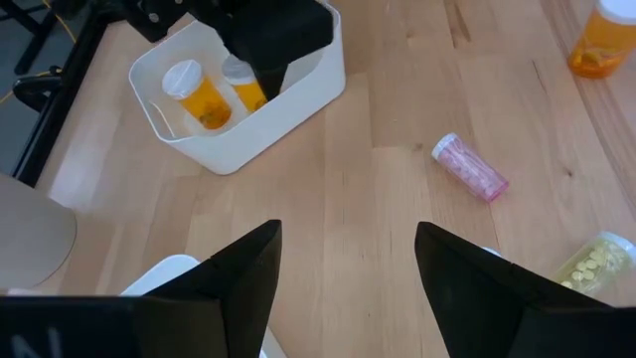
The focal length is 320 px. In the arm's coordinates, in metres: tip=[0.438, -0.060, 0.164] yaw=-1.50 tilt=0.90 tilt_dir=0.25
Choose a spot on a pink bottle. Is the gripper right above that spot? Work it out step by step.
Pink bottle: pixel (453, 154)
Going straight down, the gripper lands at: (382, 312)
Offset right in the picture: about 0.072 m
Offset up in the picture: about 0.117 m
Picture right, in the arm's axes = (cos(yaw), sin(yaw)) = (cos(-1.50), sin(-1.50)) = (0.071, -0.997)
Picture up, in the arm's axes = (-sin(yaw), cos(yaw)) = (0.997, 0.071)
Move = offset right * picture right + offset up * picture up = 0.072 * (0.071, -0.997) + 0.117 * (0.997, 0.071) = (0.122, -0.063) m
New position = tip + move = (0.438, -0.060) + (0.122, -0.063) = (0.560, -0.123) m
Length of the move = sqrt(0.122^2 + (-0.063)^2) = 0.137 m
Lined up (within 0.02 m)? 0.137 >= 0.02, so no
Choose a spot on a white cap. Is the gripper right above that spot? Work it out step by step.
White cap: pixel (182, 81)
Going straight down, the gripper lands at: (382, 312)
Offset right in the picture: about -0.173 m
Offset up in the picture: about 0.211 m
Picture right, in the arm's axes = (cos(yaw), sin(yaw)) = (cos(-1.50), sin(-1.50)) = (0.071, -0.997)
Picture up, in the arm's axes = (-sin(yaw), cos(yaw)) = (0.997, 0.071)
Move = offset right * picture right + offset up * picture up = -0.173 * (0.071, -0.997) + 0.211 * (0.997, 0.071) = (0.198, 0.187) m
New position = tip + move = (0.438, -0.060) + (0.198, 0.187) = (0.636, 0.127) m
Length of the move = sqrt(0.198^2 + 0.187^2) = 0.272 m
Lined up (within 0.02 m)? 0.272 >= 0.02, so no
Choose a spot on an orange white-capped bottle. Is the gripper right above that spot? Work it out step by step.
Orange white-capped bottle: pixel (606, 44)
Going straight down, the gripper lands at: (382, 312)
Offset right in the picture: about 0.205 m
Offset up in the picture: about 0.191 m
Picture right, in the arm's axes = (cos(yaw), sin(yaw)) = (cos(-1.50), sin(-1.50)) = (0.071, -0.997)
Picture up, in the arm's axes = (-sin(yaw), cos(yaw)) = (0.997, 0.071)
Move = offset right * picture right + offset up * picture up = 0.205 * (0.071, -0.997) + 0.191 * (0.997, 0.071) = (0.205, -0.191) m
New position = tip + move = (0.438, -0.060) + (0.205, -0.191) = (0.643, -0.251) m
Length of the move = sqrt(0.205^2 + (-0.191)^2) = 0.280 m
Lined up (within 0.02 m)? 0.280 >= 0.02, so no
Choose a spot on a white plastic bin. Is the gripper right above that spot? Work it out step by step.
White plastic bin: pixel (222, 148)
Going straight down, the gripper lands at: (382, 312)
Offset right in the picture: about -0.132 m
Offset up in the picture: about 0.141 m
Picture right, in the arm's axes = (cos(yaw), sin(yaw)) = (cos(-1.50), sin(-1.50)) = (0.071, -0.997)
Picture up, in the arm's axes = (-sin(yaw), cos(yaw)) = (0.997, 0.071)
Move = offset right * picture right + offset up * picture up = -0.132 * (0.071, -0.997) + 0.141 * (0.997, 0.071) = (0.131, 0.142) m
New position = tip + move = (0.438, -0.060) + (0.131, 0.142) = (0.569, 0.082) m
Length of the move = sqrt(0.131^2 + 0.142^2) = 0.193 m
Lined up (within 0.02 m)? 0.193 >= 0.02, so no
